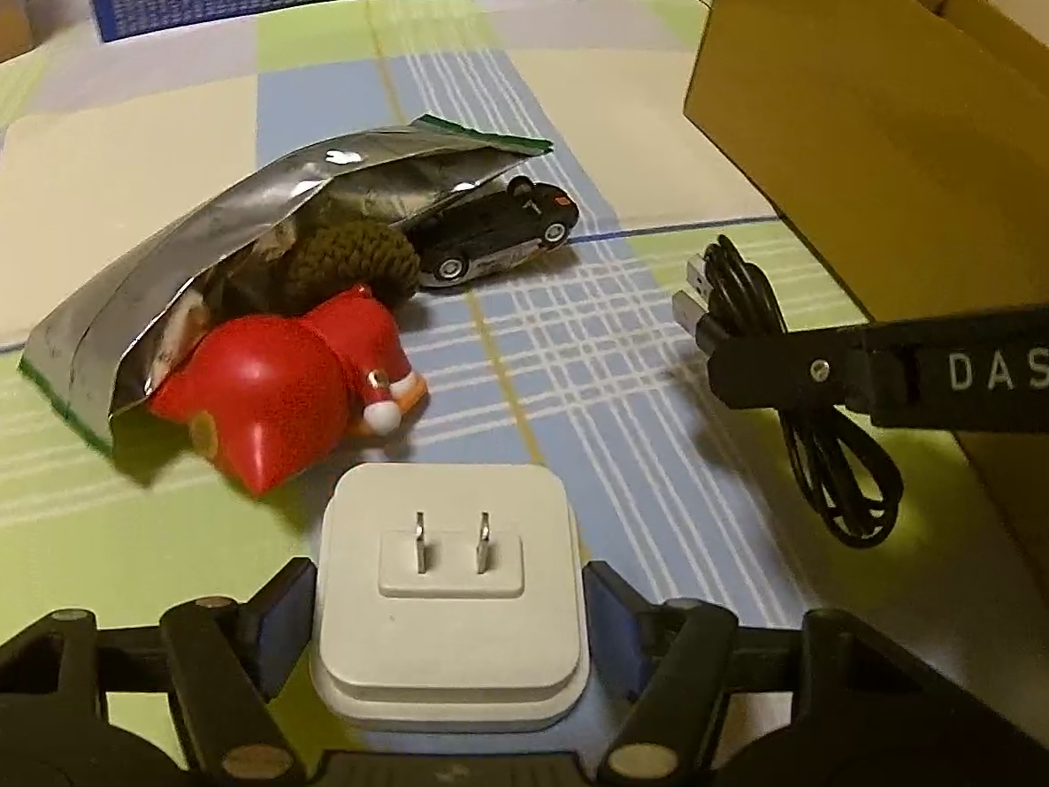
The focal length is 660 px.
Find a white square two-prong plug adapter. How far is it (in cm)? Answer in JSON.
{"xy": [451, 617], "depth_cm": 12.7}
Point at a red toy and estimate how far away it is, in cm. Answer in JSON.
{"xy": [270, 393], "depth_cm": 15.9}
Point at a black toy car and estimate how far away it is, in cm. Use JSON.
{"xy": [501, 230], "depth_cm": 23.0}
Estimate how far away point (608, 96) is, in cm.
33.3
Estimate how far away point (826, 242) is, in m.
0.26
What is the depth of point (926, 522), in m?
0.19
